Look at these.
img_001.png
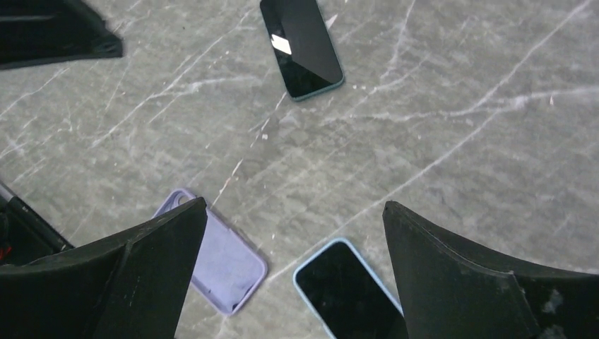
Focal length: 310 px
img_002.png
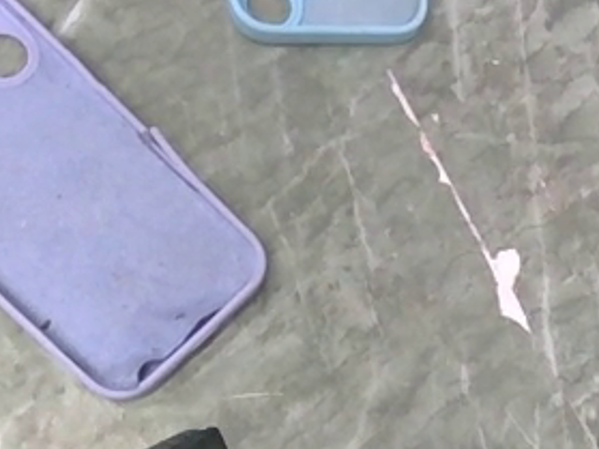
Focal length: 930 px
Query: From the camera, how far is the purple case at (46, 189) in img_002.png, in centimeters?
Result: 34.9
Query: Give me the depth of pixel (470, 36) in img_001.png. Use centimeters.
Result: 34.7
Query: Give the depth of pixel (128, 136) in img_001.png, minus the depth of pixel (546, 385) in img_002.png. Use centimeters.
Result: 6.1
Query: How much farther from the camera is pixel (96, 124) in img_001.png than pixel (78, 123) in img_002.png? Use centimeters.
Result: 6.5
